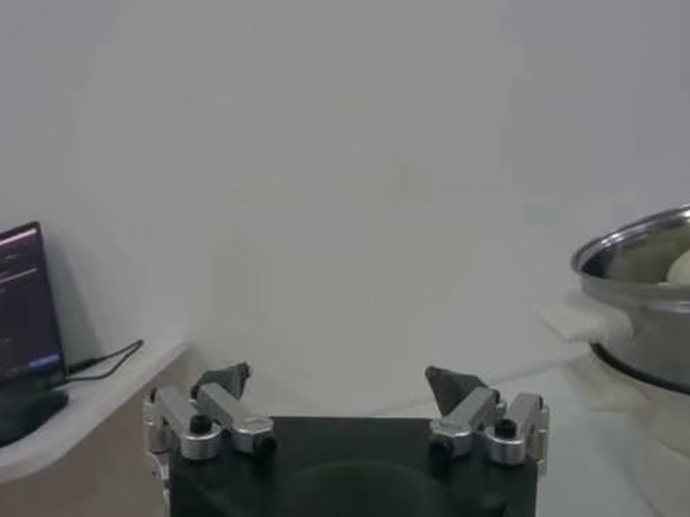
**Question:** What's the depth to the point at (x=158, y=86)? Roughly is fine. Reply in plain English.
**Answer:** Looks like 27 inches.

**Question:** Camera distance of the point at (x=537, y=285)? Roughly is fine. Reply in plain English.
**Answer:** It's roughly 27 inches from the lens.

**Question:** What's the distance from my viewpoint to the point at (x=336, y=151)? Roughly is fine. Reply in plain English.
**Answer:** I'd say 27 inches.

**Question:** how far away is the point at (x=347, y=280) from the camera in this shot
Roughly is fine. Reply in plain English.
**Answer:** Roughly 28 inches.

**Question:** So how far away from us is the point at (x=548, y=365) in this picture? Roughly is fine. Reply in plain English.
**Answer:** Close to 28 inches.

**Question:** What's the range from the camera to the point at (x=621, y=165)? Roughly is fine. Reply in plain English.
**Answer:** Roughly 26 inches.

